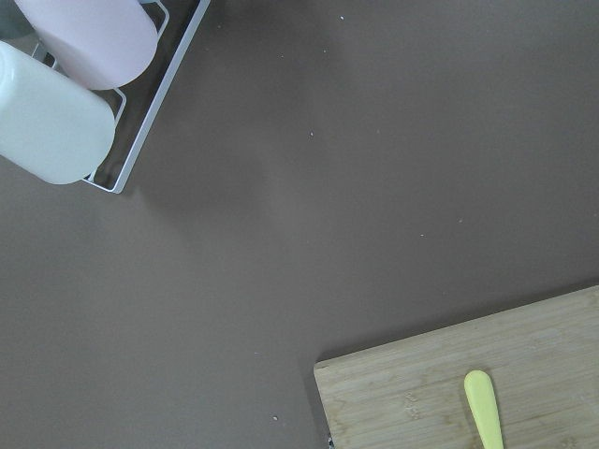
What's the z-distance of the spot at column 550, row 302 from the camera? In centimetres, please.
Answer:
That's 36 centimetres.
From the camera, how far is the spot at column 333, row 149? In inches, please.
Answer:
That's 16 inches.
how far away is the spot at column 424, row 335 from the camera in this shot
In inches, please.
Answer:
It's 15 inches away.
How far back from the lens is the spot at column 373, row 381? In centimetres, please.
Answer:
Maybe 37 centimetres.
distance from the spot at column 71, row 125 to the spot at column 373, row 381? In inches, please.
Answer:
roughly 12 inches
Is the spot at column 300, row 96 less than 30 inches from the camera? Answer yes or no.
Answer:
Yes
